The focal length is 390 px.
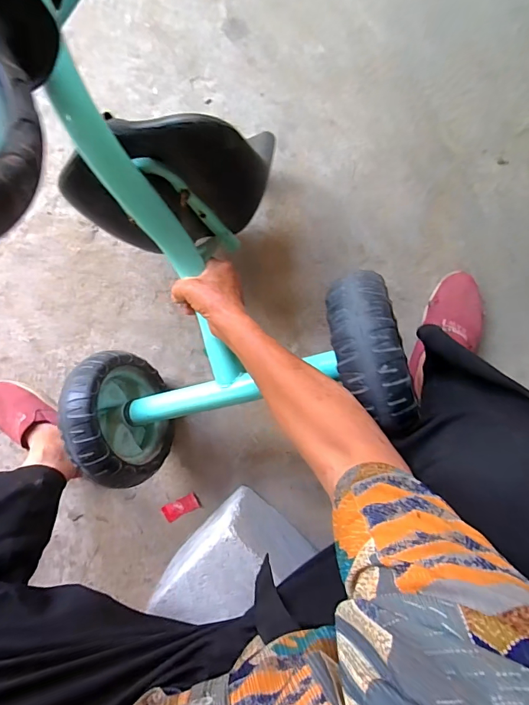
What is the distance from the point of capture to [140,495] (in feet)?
2.26

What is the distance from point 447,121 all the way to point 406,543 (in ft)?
2.21

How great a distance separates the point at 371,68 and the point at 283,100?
0.15m

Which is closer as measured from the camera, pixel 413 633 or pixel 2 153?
pixel 413 633

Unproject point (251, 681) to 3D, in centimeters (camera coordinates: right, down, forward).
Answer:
(-0.9, 22.0, 26.4)

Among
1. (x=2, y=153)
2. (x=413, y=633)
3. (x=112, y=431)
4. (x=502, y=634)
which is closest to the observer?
(x=502, y=634)

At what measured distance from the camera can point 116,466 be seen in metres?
0.52

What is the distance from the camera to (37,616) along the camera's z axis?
387mm

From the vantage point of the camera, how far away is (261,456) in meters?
0.68

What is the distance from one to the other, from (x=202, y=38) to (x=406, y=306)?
566mm

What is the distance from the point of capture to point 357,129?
0.65m

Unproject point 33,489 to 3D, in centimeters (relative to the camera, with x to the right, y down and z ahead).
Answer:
(-30.3, 18.0, 51.7)

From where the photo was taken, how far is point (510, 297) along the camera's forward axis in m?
0.63

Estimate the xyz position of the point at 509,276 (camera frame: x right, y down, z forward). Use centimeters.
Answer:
(39.3, -12.2, 62.9)

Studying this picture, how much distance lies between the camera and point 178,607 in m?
0.51

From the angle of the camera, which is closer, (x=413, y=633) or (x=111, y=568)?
(x=413, y=633)

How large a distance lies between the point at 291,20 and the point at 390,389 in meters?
0.66

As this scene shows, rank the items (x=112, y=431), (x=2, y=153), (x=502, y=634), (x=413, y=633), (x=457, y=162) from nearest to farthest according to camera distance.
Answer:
(x=502, y=634) < (x=413, y=633) < (x=2, y=153) < (x=112, y=431) < (x=457, y=162)

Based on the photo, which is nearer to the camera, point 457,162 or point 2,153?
point 2,153

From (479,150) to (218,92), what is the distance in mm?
441

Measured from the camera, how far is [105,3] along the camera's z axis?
26.76 inches

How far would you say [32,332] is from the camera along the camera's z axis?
0.70 meters

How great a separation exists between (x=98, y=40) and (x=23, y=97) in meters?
0.57
